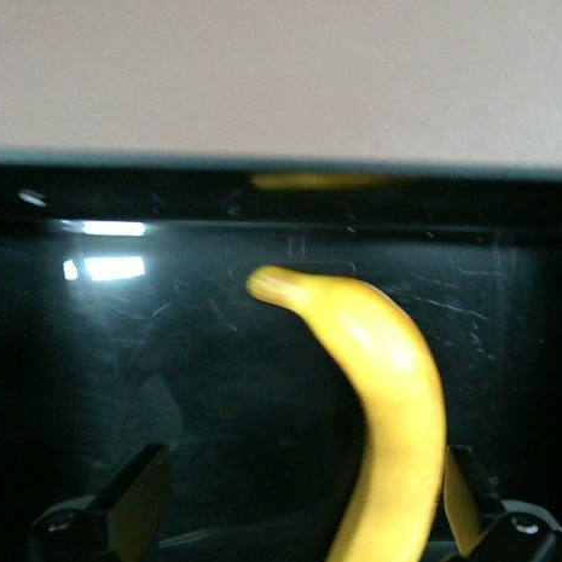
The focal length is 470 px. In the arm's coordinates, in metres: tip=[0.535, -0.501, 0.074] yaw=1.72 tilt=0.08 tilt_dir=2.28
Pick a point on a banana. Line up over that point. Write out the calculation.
Banana: at (372, 339)
Spot straight below the gripper: (307, 413)
Error right in the image ≈ 0.029 m
Error up in the image ≈ 0.042 m
Image right, in the arm's axes = (cos(yaw), sin(yaw)) = (cos(1.72), sin(1.72)) = (-0.149, 0.989)
Image up, in the arm's axes = (-sin(yaw), cos(yaw)) = (-0.989, -0.149)
Move = error right × image right + error up × image up = 0.029 × (-0.149, 0.989) + 0.042 × (-0.989, -0.149) = (-0.046, 0.022) m
Goal = tip + move = (0.535, -0.501) + (-0.046, 0.022) = (0.489, -0.479) m
Distance to move = √((-0.046)² + 0.022²) = 0.051 m
Lined up already (within 0.02 m)? 0.051 ≥ 0.02, so no
